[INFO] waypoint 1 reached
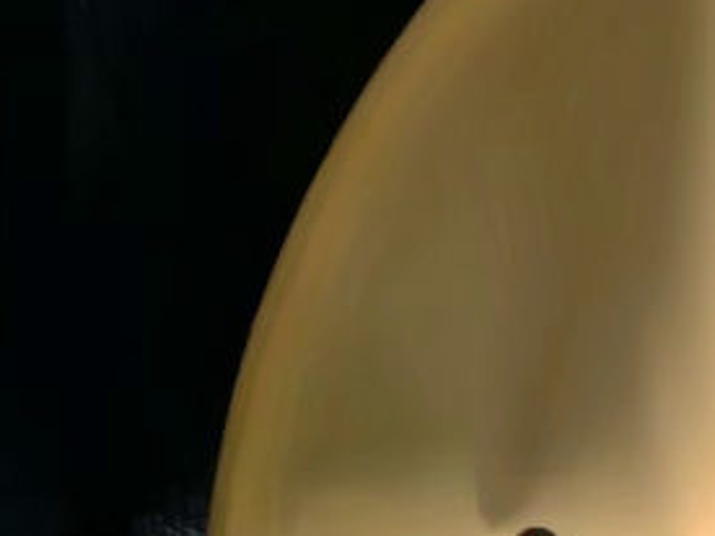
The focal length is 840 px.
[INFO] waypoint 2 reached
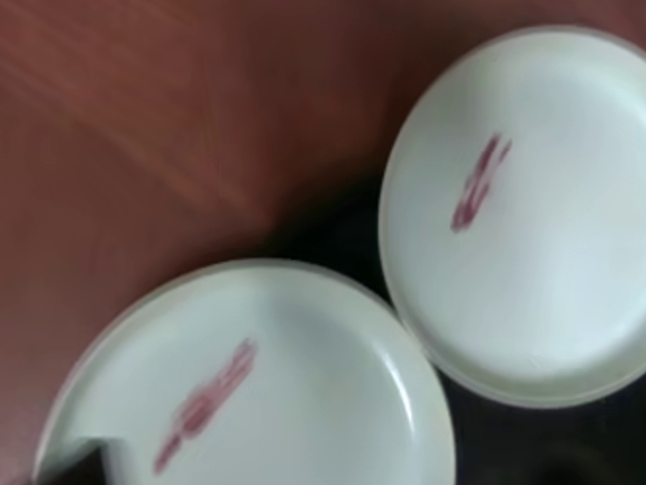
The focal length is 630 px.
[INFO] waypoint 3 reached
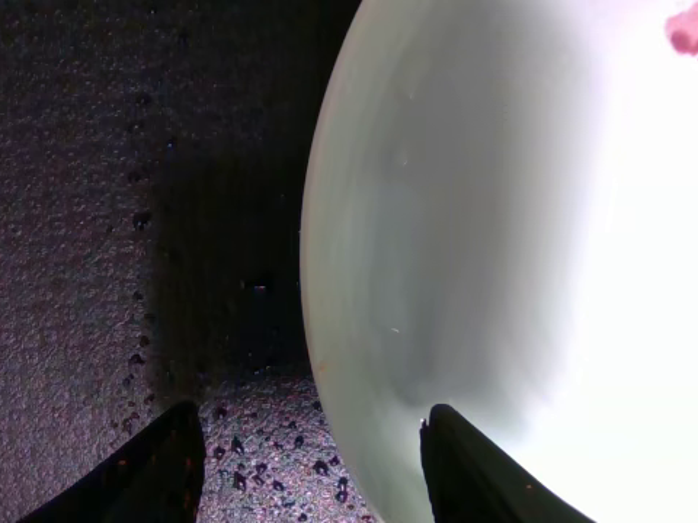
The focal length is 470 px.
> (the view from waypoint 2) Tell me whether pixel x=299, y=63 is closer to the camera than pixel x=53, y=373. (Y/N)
N
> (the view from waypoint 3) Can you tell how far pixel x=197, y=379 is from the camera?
4.0 inches
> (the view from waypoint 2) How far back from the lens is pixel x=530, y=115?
12.7 inches
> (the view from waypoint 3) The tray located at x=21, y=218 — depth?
3.7 inches
